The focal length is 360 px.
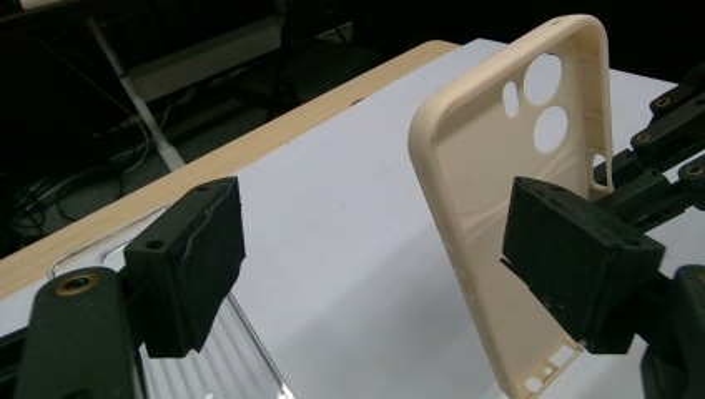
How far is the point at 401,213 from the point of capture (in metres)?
0.353

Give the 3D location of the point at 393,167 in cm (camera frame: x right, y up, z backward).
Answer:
(4.6, 3.6, -40.3)

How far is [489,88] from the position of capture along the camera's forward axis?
11.9 cm

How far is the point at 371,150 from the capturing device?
429mm

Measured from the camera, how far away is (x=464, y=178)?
0.125m

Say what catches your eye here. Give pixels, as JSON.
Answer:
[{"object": "case", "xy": [499, 216]}]

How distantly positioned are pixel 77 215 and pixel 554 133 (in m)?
1.654

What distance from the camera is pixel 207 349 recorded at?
0.910 ft

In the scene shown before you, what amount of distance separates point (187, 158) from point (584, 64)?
5.477 ft

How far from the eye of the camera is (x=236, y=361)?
268 millimetres

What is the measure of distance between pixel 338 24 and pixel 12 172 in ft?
5.954

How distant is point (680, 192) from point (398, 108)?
370mm

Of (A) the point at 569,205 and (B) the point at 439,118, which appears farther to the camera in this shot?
(B) the point at 439,118

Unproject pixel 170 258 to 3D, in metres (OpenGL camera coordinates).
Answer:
(-0.034, -0.011, -0.067)

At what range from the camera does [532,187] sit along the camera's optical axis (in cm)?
9.1

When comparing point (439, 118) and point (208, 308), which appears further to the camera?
point (439, 118)

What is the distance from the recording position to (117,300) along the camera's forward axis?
6.2 cm

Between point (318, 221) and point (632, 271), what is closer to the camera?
point (632, 271)
